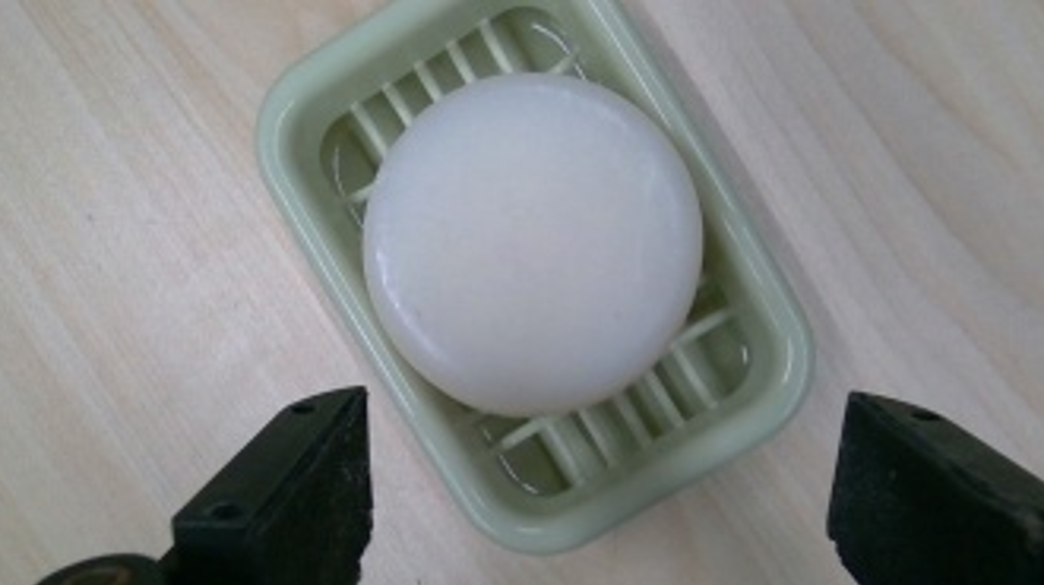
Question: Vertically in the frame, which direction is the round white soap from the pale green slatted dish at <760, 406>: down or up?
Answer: up

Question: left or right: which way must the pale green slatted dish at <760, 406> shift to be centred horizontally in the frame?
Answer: left

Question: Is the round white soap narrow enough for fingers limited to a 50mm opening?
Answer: no

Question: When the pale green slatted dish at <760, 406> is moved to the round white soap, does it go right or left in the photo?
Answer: left

